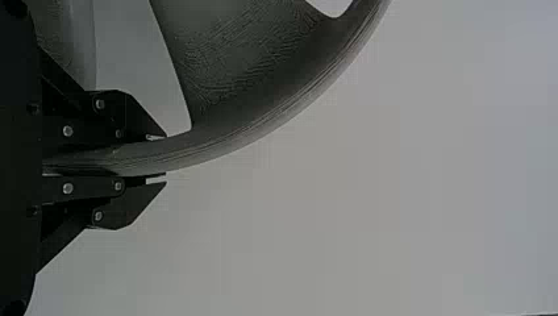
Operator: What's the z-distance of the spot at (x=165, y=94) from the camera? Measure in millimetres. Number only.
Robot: 211
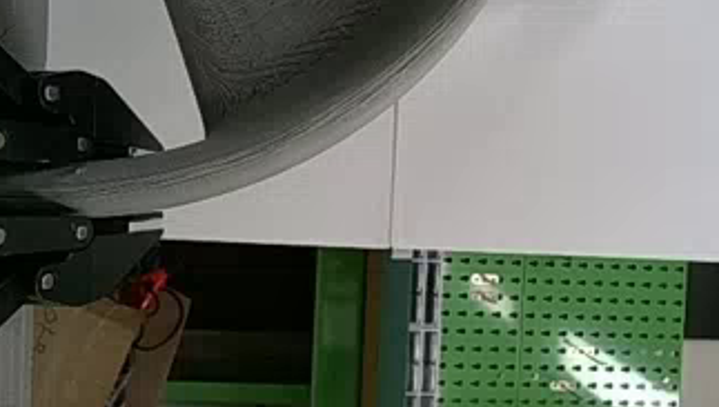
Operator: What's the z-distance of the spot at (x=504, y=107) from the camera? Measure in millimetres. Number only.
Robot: 461
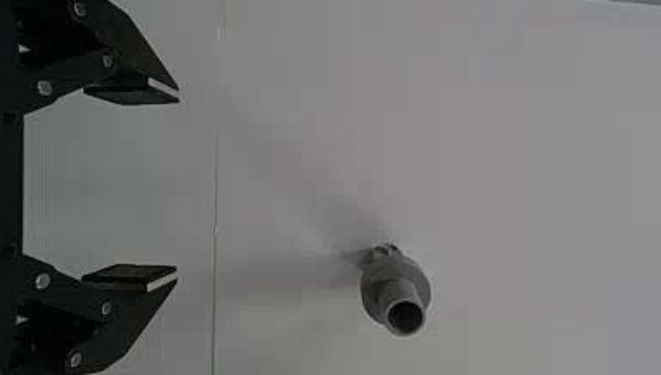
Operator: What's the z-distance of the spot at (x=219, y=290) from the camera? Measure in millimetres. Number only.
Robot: 444
